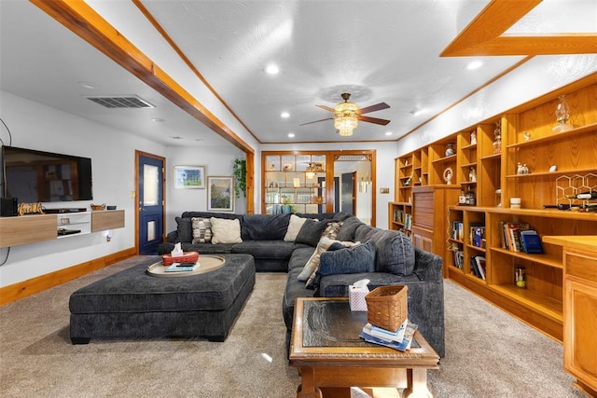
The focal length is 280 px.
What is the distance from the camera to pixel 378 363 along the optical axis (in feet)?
3.66

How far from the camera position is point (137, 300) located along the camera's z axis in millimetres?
2227

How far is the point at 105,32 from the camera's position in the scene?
67.7 inches

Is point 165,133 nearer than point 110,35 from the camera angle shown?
No

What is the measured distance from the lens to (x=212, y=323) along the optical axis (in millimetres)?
2260

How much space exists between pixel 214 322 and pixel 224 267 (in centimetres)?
67

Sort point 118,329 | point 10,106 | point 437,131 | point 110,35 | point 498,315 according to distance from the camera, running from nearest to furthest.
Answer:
point 110,35 → point 118,329 → point 498,315 → point 10,106 → point 437,131

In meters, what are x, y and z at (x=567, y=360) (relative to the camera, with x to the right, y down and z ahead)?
(1.63, 0.98, 1.69)

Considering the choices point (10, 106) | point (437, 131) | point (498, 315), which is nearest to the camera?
point (498, 315)

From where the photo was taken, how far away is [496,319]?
2711 mm

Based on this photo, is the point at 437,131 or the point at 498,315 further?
the point at 437,131

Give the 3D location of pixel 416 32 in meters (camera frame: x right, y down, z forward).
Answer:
(1.00, -1.41, 2.36)

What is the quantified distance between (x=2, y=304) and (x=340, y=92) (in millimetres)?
4660

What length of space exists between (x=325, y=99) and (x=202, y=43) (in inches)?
73.8

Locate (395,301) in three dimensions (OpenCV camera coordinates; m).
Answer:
(0.42, 0.44, 1.21)

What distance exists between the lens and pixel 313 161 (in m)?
7.04

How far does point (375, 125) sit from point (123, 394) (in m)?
5.07

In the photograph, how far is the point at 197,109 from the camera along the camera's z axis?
3.16 m

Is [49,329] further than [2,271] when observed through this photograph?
No

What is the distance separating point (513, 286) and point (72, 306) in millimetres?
4289

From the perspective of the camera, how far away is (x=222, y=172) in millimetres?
6895

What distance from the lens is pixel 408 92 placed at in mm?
3719

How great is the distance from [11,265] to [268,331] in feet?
10.6
